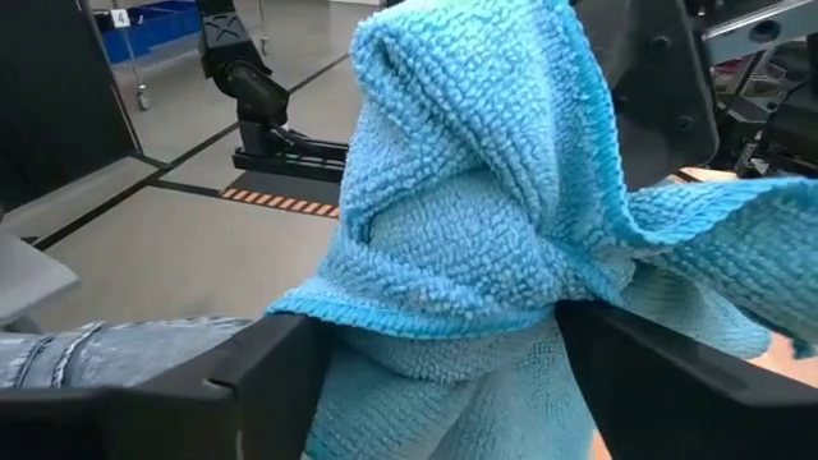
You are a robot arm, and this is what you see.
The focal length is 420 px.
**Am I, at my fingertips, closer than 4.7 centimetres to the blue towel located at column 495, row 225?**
Yep

